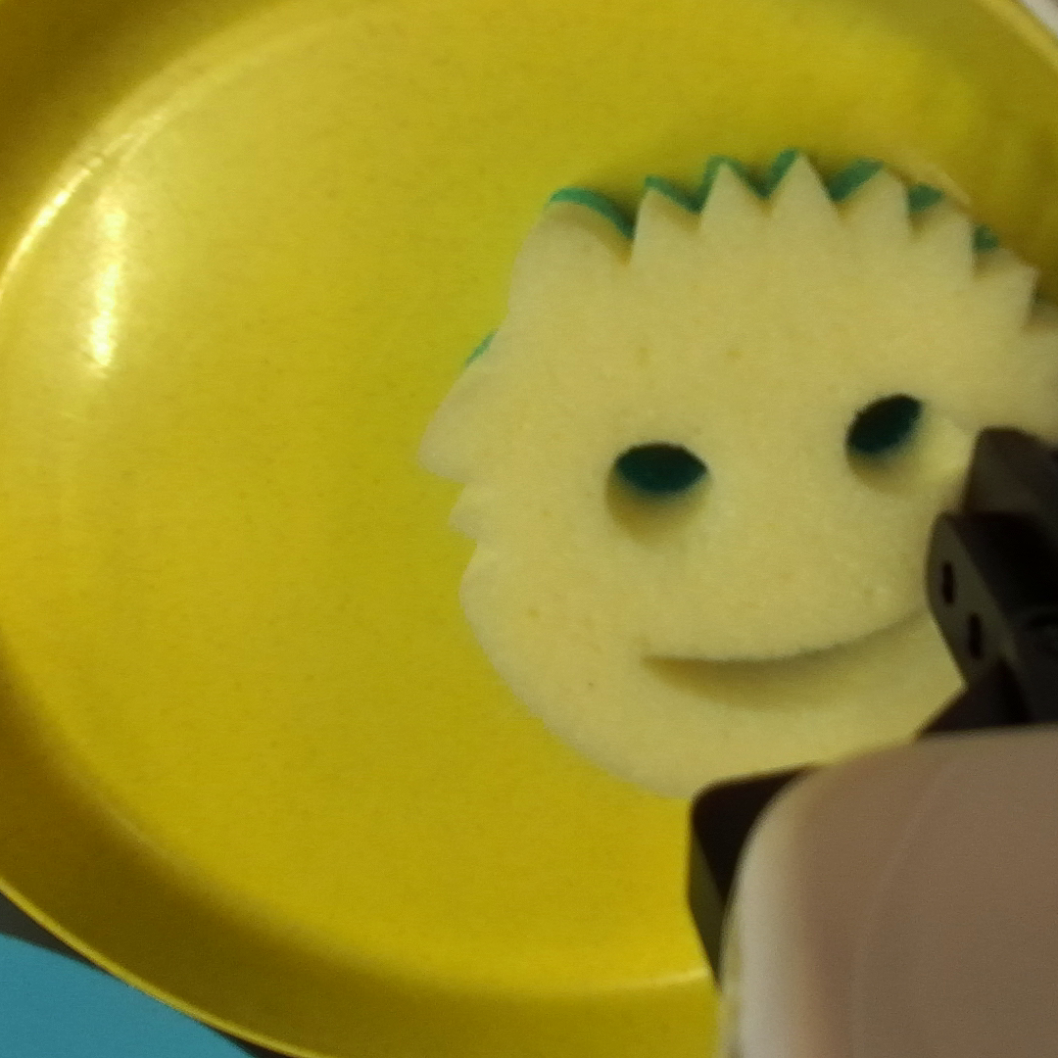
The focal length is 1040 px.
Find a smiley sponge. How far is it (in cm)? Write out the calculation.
Position in the image: (752, 373)
Opposite edges: (588, 758), (895, 174)
Size in the image = √((895 − 588)² + (758 − 174)²) = 660 px
Actual size ≈ 9.9 cm
Distance from the camera = focal length × actual size / size in the image = 1040 × 9.9 / 660 = 15.6 cm
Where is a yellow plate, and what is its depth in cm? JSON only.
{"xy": [176, 608], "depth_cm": 21.0}
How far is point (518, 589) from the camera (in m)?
0.16
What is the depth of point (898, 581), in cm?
15.8
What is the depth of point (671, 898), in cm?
24.3
